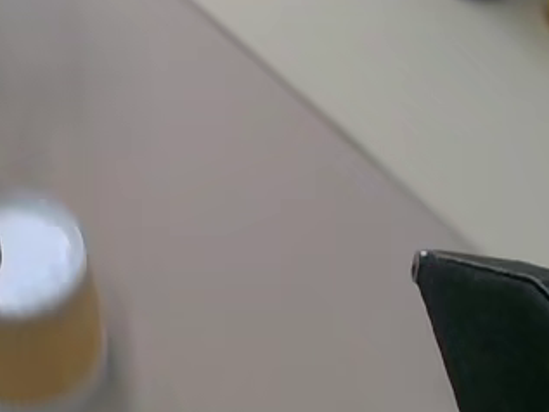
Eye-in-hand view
Depth comparison between point 406,217 and point 264,56: which is farther? Use a full sentence. -> Of point 406,217 and point 264,56, the more remote from the camera is point 264,56.
Depth reading at point 44,170? Answer in centimeters. Roughly is fine. Use a full sentence. -> Point 44,170 is at a depth of 34 cm.
Point 264,56 from point 348,113, distance? Answer in centimeters. Roughly is fine. Use a full sentence. -> Point 264,56 and point 348,113 are 7 cm apart.
What's the camera's distance to point 348,113? Answer in centimeters. Roughly is fine. Use a full sentence. -> The range from the camera to point 348,113 is 43 cm.
What's the depth to point 227,83? Answer in centimeters. Roughly is fine. Use a full sentence. -> The estimated depth of point 227,83 from the camera is 42 cm.
Tell me the distance from the viewpoint to point 222,132. Answer in centimeters. Roughly is fine. Use a full sentence. -> From the viewpoint of this photo, point 222,132 is 40 cm away.
camera to point 54,267 distance pls
Answer in centimeters. Roughly is fine. Use a full sentence. -> Point 54,267 appears at a camera distance of 22 cm.
Measure point 406,217 to point 44,170, straight line. Answer in centimeters. Roughly is fine. Use a full sentence. -> distance from point 406,217 to point 44,170 is roughly 20 cm
